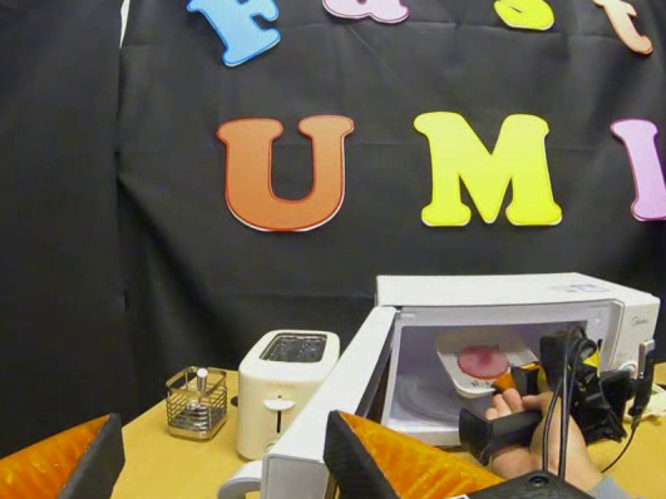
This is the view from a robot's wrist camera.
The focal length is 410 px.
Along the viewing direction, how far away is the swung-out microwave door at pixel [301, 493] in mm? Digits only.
142

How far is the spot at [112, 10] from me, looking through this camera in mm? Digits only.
779

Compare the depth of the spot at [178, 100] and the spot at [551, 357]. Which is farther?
spot at [178, 100]

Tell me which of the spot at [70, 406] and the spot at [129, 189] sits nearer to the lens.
spot at [70, 406]

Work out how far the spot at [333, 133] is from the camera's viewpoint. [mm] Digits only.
856

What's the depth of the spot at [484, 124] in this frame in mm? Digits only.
834

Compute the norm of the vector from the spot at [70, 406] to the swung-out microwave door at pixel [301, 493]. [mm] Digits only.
820

